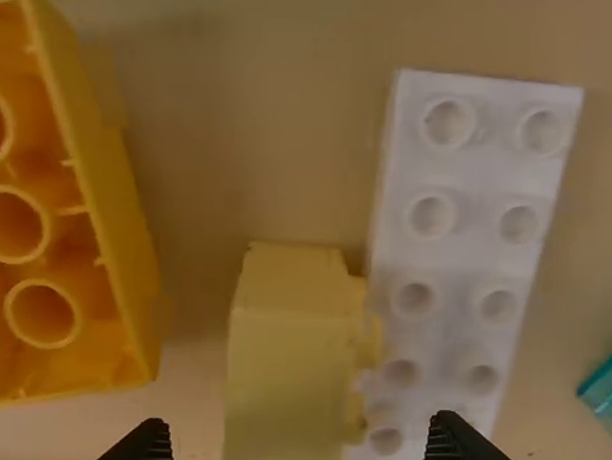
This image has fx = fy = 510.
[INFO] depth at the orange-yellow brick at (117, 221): 90 millimeters
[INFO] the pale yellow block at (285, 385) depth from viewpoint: 83 millimeters
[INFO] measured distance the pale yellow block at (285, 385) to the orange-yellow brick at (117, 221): 41 millimeters
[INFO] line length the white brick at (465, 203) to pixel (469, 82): 23 millimeters
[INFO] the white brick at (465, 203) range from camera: 101 millimeters
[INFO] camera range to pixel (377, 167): 104 millimeters
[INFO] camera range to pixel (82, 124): 84 millimeters
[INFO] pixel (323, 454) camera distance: 88 millimeters
